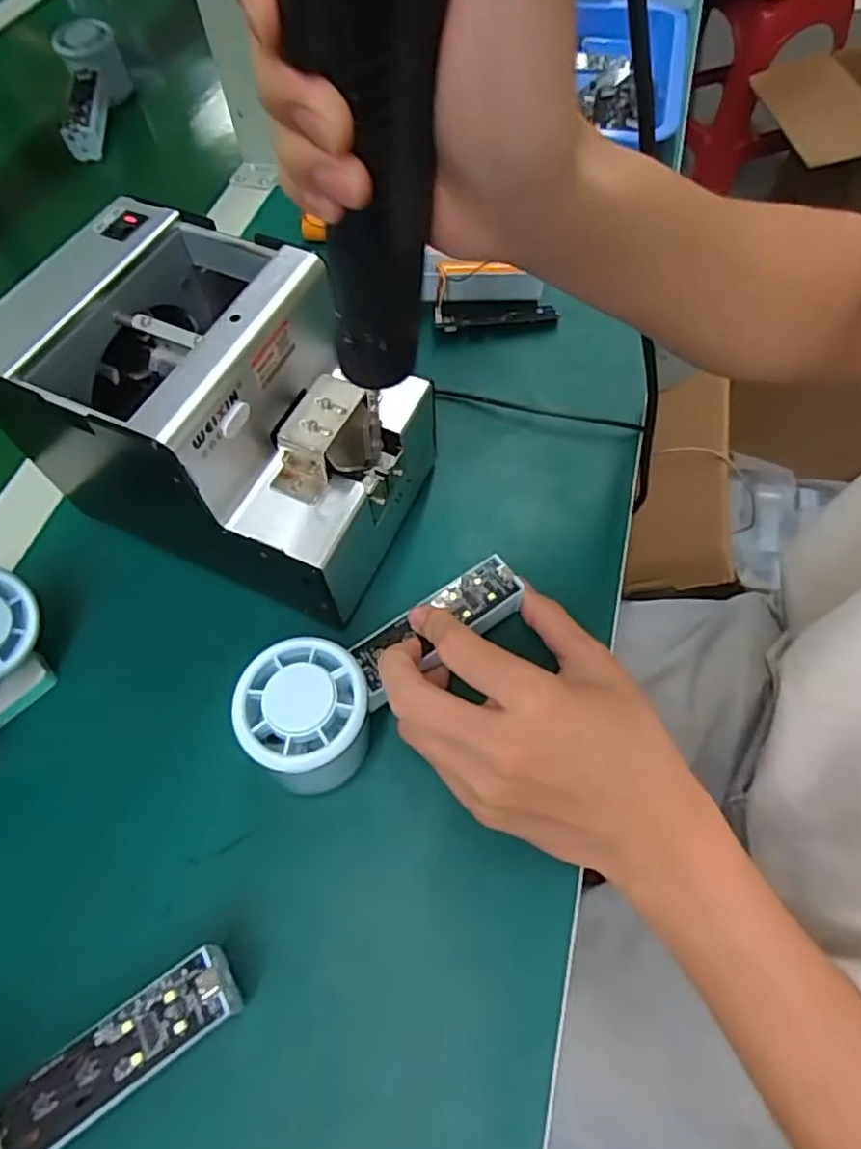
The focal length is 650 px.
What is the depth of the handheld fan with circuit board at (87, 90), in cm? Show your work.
Opposite edges: (84, 17), (99, 162)
True size ≈ 14.1 cm
Size in the image = sqrt((99 - 84)^2 + (162 - 17)^2) = 146 px
Distance = focal length * true size / size in the image = 650 * 14.1 / 146 = 62.8 cm
